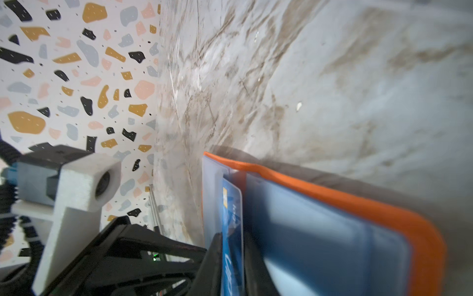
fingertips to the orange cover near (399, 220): right by 4.9 centimeters; up by 4.8 centimeters; back by 2.8 centimeters
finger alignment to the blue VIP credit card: right by 0.0 centimeters; up by 0.9 centimeters
